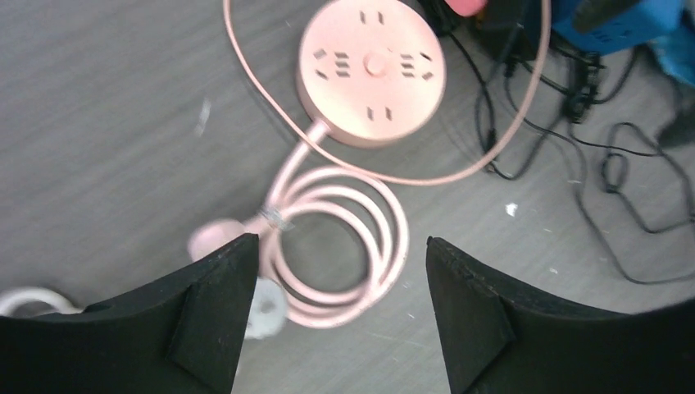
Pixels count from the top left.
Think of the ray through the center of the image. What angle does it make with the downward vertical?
12 deg
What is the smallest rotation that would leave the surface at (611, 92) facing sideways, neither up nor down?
90 deg
